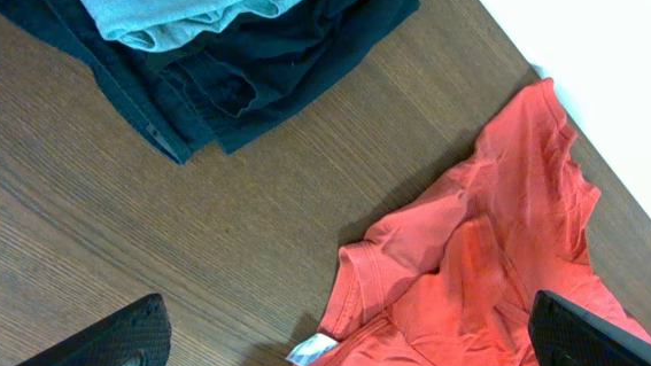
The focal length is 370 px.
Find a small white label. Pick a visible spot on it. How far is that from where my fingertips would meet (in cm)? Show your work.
Where the fingertips would meet: pixel (348, 312), depth ≈ 9.5 cm
Small white label: pixel (319, 344), depth ≈ 32.0 cm
Ahead = object depth - fingertip depth = 32.0 - 9.5 = 22.5 cm
Right of the fingertips ≈ -2.7 cm
Down from the fingertips ≈ 10.8 cm
Distance = √(ahead² + right² + down²) = √(22.5² + (-2.7)² + 10.8²) = 25.1 cm
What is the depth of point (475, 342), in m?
0.383
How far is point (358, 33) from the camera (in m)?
0.303
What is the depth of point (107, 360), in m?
0.072
